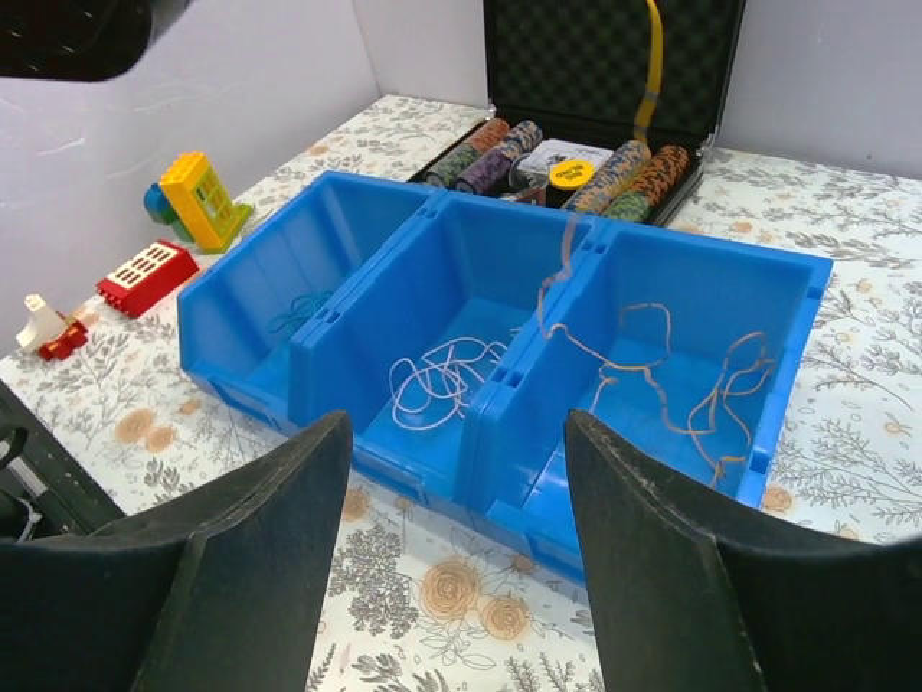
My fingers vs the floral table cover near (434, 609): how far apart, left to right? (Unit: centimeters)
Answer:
1.7 centimetres to the left
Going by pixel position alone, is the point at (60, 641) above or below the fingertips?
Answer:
below
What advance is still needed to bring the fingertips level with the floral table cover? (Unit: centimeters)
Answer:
about 2.9 centimetres
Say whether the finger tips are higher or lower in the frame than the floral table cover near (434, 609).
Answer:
higher
